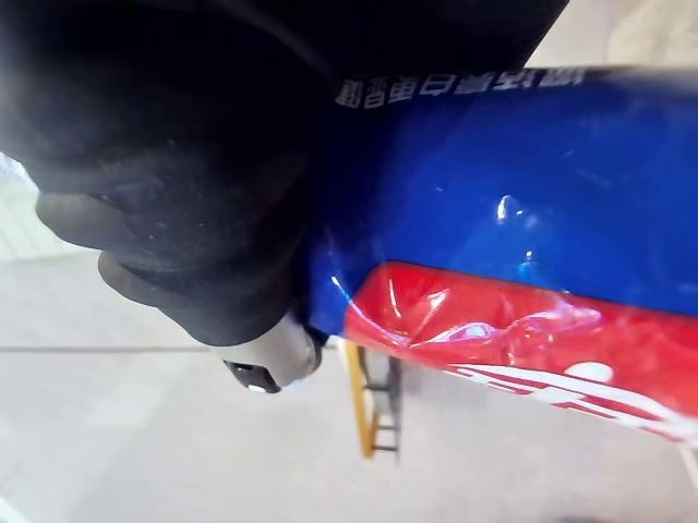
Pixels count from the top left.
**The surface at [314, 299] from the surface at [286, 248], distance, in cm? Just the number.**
2.0

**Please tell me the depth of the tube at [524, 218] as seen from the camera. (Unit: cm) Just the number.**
6.4

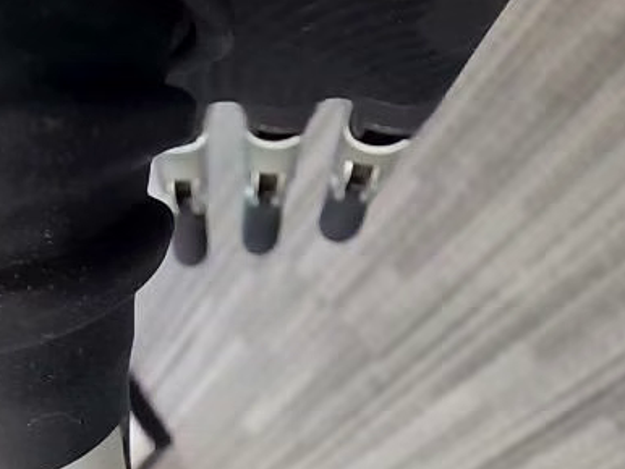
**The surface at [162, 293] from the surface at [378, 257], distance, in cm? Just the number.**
43.6

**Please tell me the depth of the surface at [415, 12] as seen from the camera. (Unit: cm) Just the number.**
8.6

